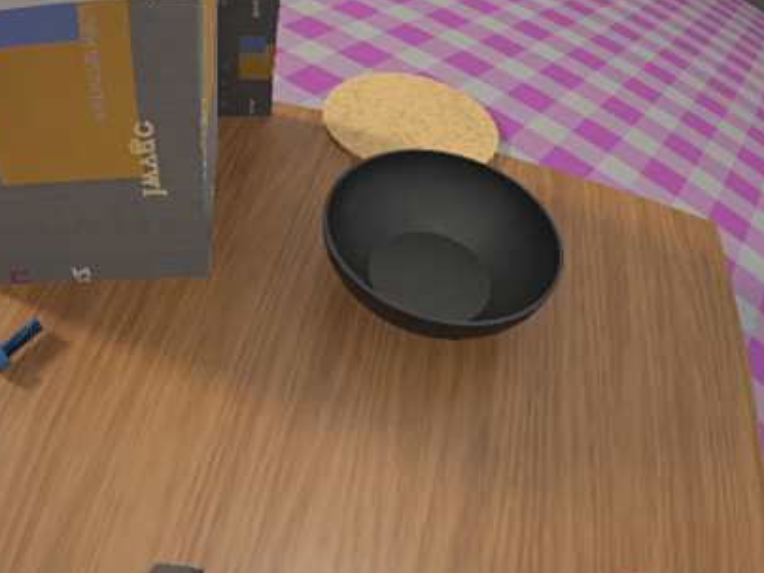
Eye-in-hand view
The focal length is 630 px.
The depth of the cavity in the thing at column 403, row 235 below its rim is 3 centimetres.
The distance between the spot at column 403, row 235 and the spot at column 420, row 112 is 9 centimetres.
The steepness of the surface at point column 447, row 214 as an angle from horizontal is 42 degrees.
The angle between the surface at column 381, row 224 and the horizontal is 40 degrees.
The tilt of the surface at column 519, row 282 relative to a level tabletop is 46 degrees.
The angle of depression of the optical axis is 49 degrees.
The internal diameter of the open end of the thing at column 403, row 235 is 9 centimetres.
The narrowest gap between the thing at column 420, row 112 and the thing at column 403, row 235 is 2 centimetres.
